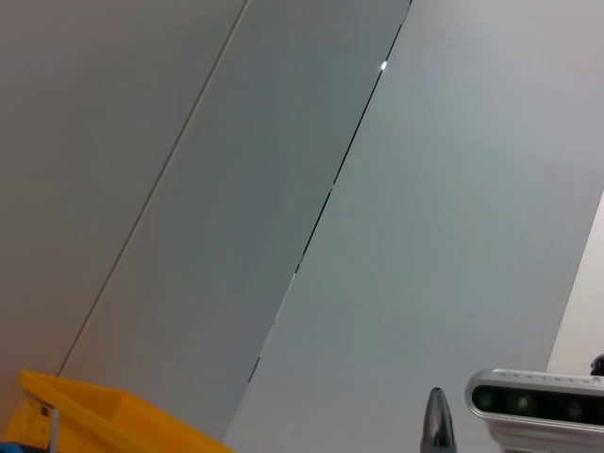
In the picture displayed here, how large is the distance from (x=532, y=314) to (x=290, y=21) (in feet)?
1.71

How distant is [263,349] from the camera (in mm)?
922

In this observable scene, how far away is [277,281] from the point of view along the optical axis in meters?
0.91

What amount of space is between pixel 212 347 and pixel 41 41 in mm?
467

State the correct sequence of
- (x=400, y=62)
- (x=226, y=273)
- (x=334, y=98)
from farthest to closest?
1. (x=400, y=62)
2. (x=334, y=98)
3. (x=226, y=273)

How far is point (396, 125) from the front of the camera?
983 millimetres

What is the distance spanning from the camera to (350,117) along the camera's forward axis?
970 mm

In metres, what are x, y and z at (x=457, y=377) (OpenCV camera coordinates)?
(0.229, 0.211, 0.821)

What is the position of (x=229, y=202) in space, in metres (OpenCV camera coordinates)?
(-0.084, -0.034, 0.731)

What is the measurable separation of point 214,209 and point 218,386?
0.934ft

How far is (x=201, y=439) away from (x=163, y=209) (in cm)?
24.0

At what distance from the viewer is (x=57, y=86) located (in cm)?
47.3

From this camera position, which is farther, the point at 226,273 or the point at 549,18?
the point at 549,18

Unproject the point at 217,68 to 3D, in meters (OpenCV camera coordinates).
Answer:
(-0.087, -0.178, 0.641)

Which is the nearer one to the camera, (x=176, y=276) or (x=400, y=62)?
(x=176, y=276)

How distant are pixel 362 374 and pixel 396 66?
0.54 meters

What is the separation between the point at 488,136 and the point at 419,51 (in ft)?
0.69

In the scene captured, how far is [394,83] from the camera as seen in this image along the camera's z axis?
1.01 metres

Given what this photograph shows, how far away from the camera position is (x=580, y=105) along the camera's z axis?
0.90 metres

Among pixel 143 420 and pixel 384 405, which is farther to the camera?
pixel 384 405

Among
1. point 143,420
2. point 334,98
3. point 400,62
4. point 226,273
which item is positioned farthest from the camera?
point 400,62

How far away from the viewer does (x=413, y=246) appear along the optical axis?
0.90 meters

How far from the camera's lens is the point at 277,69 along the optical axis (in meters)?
0.74
